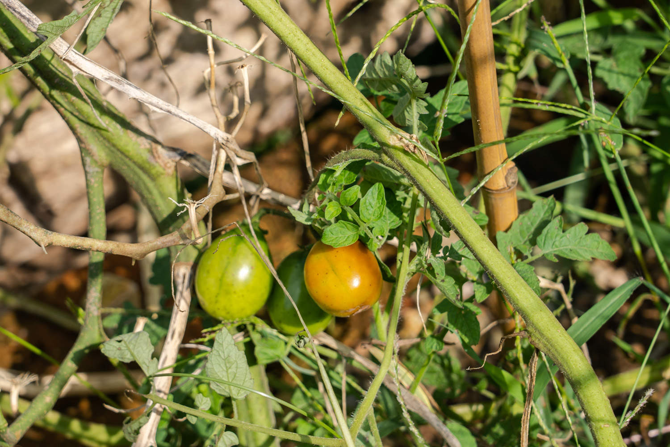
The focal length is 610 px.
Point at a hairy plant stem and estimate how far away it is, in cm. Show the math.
Position in the image: (391, 322)
Opposite edges: (355, 435), (417, 194)
Size in pixels = √((417 − 355)² + (435 − 194)²) = 249 px
Physical size ≈ 12.4 cm
Depth = focal length × physical size / size in pixels = 610 × 12.4 / 249 = 30.4 cm
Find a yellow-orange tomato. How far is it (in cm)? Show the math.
Position in the image: (342, 278)
Opposite edges: (305, 260), (378, 295)
Size in pixels = √((378 − 305)² + (295 − 260)²) = 81 px
Physical size ≈ 4.1 cm
Depth = focal length × physical size / size in pixels = 610 × 4.1 / 81 = 30.9 cm
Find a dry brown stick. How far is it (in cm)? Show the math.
Position in the image: (302, 121)
Opposite edges: (287, 49), (310, 182)
Size in pixels = √((310 − 287)² + (182 − 49)²) = 135 px
Physical size ≈ 7.8 cm
Depth = focal length × physical size / size in pixels = 610 × 7.8 / 135 = 35.2 cm
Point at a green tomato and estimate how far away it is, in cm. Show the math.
Position in the image: (233, 276)
Opposite edges: (225, 319), (242, 225)
Size in pixels = √((242 − 225)² + (319 − 225)²) = 96 px
Physical size ≈ 5.3 cm
Depth = focal length × physical size / size in pixels = 610 × 5.3 / 96 = 33.7 cm
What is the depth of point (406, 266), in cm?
31.2
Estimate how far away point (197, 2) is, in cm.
48.1
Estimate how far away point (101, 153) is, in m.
0.353
